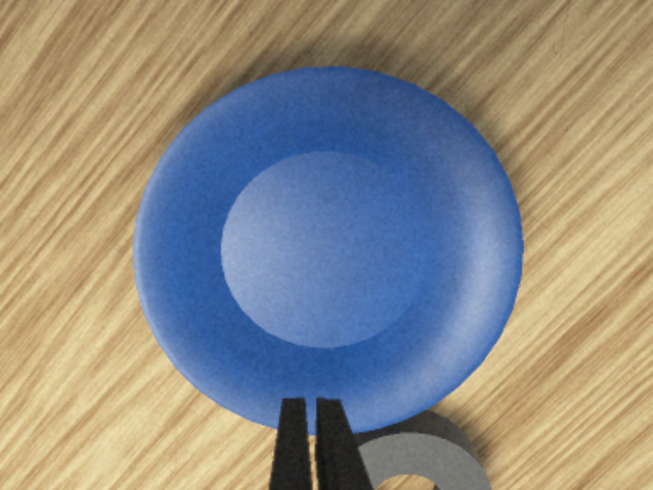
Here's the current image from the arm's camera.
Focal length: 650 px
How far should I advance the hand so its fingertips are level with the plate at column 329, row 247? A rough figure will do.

11 cm

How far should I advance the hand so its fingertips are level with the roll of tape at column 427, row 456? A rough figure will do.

9 cm

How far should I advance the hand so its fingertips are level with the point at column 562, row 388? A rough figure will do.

11 cm

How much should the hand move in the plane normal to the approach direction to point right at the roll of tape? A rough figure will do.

right by 5 cm / down by 8 cm

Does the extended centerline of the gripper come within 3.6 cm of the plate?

yes

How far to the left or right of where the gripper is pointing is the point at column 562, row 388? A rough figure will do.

right by 11 cm

